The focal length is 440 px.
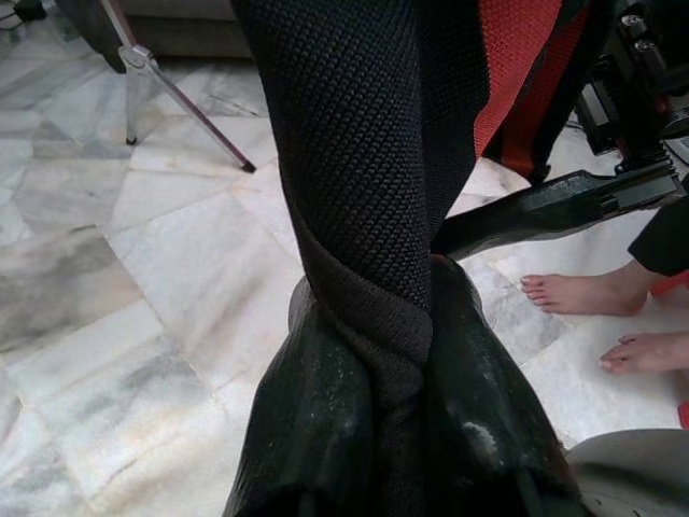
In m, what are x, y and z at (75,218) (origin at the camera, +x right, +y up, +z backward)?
(-0.671, 0.096, -1.074)

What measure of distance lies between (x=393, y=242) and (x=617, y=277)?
97.2 cm

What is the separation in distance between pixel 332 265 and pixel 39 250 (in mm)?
1213

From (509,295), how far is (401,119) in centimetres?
95.7

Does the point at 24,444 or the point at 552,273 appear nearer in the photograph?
the point at 24,444

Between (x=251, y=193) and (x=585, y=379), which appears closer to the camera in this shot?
(x=585, y=379)

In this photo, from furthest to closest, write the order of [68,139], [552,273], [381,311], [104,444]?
[68,139] → [552,273] → [104,444] → [381,311]

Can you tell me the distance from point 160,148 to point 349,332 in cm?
126.3

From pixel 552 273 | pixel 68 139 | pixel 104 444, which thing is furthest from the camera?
pixel 68 139

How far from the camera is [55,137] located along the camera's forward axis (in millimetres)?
1239

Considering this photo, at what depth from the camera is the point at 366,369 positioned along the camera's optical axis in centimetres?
6.2

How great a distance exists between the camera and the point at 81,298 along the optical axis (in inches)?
37.55

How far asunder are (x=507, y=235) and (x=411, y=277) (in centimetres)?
8.9

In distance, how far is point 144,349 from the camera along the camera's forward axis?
0.886 m

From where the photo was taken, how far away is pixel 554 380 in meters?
0.834

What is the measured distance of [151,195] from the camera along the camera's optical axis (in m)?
1.093

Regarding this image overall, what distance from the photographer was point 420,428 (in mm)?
63

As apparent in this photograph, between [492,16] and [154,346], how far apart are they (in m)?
0.943

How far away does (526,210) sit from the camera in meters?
0.133

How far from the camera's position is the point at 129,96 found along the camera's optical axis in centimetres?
104.0

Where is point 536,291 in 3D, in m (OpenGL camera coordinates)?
(0.413, -0.075, -0.950)

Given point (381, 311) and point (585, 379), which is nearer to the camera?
point (381, 311)

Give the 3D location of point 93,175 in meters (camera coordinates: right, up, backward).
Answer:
(-0.672, 0.216, -1.149)
